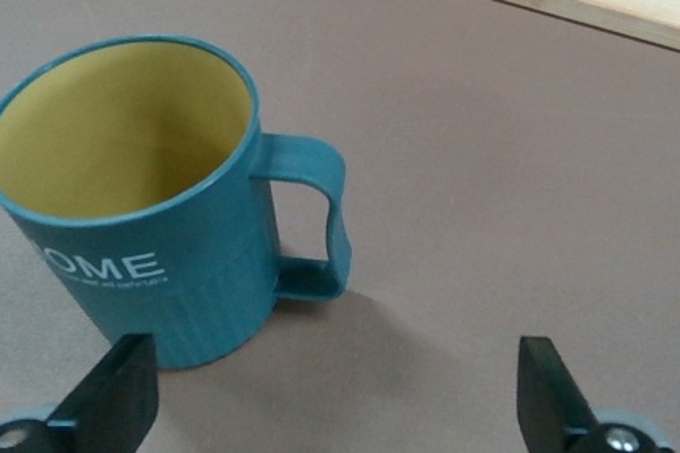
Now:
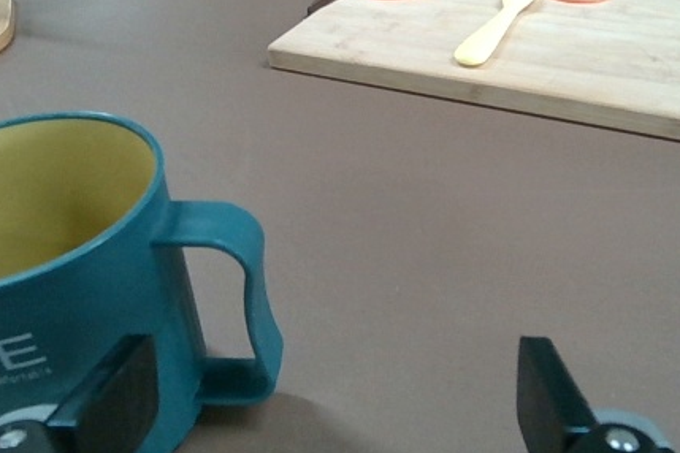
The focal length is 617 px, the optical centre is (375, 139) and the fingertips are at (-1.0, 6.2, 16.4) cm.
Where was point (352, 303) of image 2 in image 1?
[409, 211]
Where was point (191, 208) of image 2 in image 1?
[282, 143]
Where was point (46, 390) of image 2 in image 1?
[163, 291]
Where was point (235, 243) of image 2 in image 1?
[322, 179]
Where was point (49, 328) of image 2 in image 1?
[168, 248]
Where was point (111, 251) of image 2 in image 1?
[219, 189]
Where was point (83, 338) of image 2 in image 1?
[194, 256]
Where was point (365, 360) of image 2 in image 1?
[420, 266]
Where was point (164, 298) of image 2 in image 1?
[256, 219]
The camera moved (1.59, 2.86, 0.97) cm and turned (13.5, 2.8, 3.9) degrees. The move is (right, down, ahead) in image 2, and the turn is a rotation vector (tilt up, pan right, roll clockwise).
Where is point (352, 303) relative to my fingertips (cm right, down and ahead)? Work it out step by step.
In image 1: (409, 211)
Lens distortion: small
Without the rotation = (409, 211) rotated by (-13.5, -2.8, -3.9) degrees = (390, 363)
Shift in y = 363 - 303 = 60 px
Pixels from centre = 363 - 139 = 224 px
Depth = (focal length * move down - pixels from centre * move ahead) / shift = (617 * 2.86 - 224 * 0.97) / 60 = (1764.62 - 217.28) / 60 = 1547.34 / 60 = 25.8 cm
Right of the camera = (x - centre x) * depth / focal length = (352 - 375) * 25.8 / 617 = -1.0 cm
Down from the camera = (y - centre y) * depth / focal length = (303 - 139) * 25.8 / 617 = 6.9 cm
Offset = (right, down, depth) - fingertips = (-1.0, 6.9, 25.8) - (-1.0, 6.2, 16.4) = (0.0, 0.7, 9.4) cm
Would the fingertips close on that exact spot? no
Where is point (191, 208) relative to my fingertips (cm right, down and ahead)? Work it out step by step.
In image 1: (282, 143)
Lens distortion: small
Without the rotation = (282, 143) rotated by (-13.5, -2.8, -3.9) degrees = (253, 300)
Shift in y = 300 - 208 = 92 px
Pixels from centre = 300 - 139 = 161 px
Depth = (focal length * move down - pixels from centre * move ahead) / shift = (617 * 2.86 - 161 * 0.97) / 92 = (1764.62 - 156.17) / 92 = 1608.45 / 92 = 17.5 cm
Right of the camera = (x - centre x) * depth / focal length = (191 - 375) * 17.5 / 617 = -5.2 cm
Down from the camera = (y - centre y) * depth / focal length = (208 - 139) * 17.5 / 617 = 2.0 cm
Offset = (right, down, depth) - fingertips = (-5.2, 2.0, 17.5) - (-1.0, 6.2, 16.4) = (-4.2, -4.2, 1.1) cm
Would the fingertips close on that exact spot? no
